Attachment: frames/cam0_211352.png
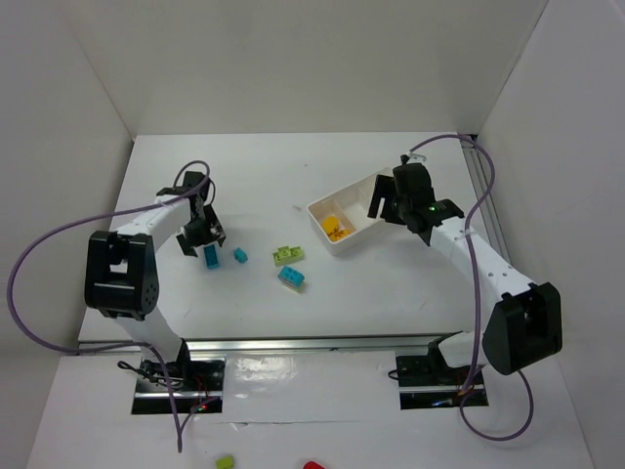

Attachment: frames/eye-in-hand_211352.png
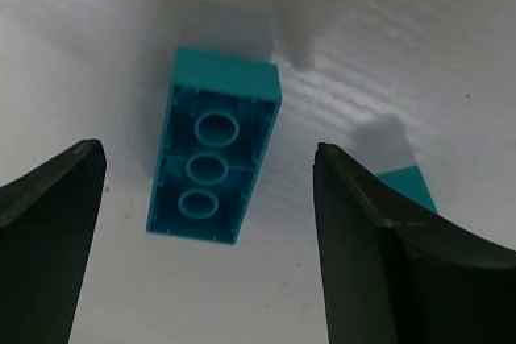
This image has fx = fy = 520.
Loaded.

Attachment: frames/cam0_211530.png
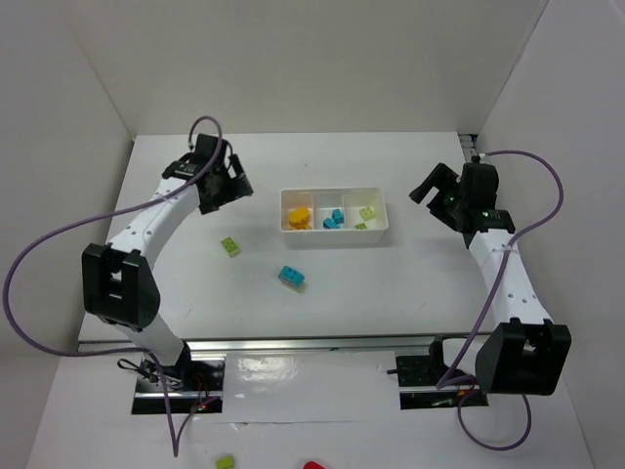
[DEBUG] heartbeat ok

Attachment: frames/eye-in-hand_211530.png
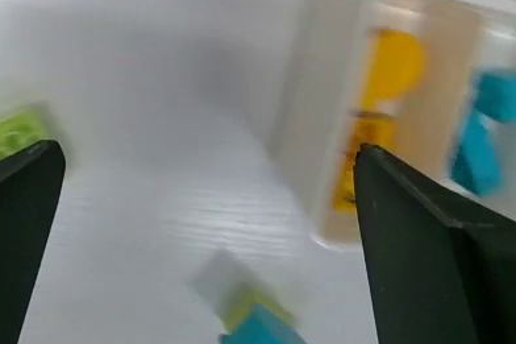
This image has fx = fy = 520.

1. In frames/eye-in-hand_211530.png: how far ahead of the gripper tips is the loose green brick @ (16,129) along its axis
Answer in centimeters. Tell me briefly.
Roughly 8.0 centimeters.
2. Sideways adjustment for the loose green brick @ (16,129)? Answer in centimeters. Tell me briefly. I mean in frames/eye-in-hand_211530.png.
Roughly 10.4 centimeters left.
